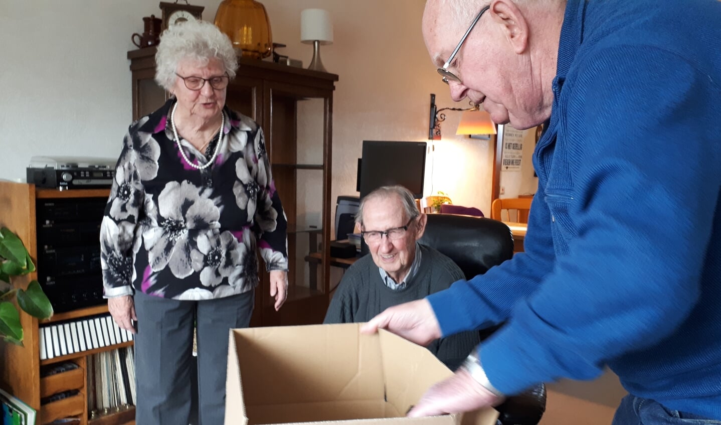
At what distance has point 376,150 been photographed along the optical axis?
320cm

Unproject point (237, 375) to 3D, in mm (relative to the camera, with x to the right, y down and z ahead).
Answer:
(-148, 196, 661)

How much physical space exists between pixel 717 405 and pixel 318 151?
8.63ft

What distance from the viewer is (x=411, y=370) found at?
82 cm

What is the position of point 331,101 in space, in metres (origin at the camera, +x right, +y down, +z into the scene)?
(-0.16, -0.62, 3.05)

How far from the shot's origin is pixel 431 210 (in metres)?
4.45

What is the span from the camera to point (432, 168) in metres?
4.67

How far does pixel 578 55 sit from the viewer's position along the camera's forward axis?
0.61 meters

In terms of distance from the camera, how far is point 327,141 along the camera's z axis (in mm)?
3070

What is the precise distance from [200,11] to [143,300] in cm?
140

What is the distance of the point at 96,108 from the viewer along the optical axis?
2.54 metres

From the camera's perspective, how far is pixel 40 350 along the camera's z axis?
200 cm

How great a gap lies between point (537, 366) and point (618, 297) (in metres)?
0.11

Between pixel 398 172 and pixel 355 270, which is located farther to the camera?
pixel 398 172

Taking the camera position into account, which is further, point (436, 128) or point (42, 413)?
point (436, 128)

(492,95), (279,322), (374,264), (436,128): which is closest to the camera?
(492,95)

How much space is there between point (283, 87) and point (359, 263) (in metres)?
1.30

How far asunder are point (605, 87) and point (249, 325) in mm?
1838

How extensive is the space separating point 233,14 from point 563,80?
2.22 metres

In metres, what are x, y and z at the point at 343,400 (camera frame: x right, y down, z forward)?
(-0.03, 0.31, 0.91)

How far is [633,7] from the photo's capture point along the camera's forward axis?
0.58m

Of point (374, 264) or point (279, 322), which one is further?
point (279, 322)

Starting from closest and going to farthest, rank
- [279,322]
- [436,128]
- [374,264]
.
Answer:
[374,264] → [279,322] → [436,128]
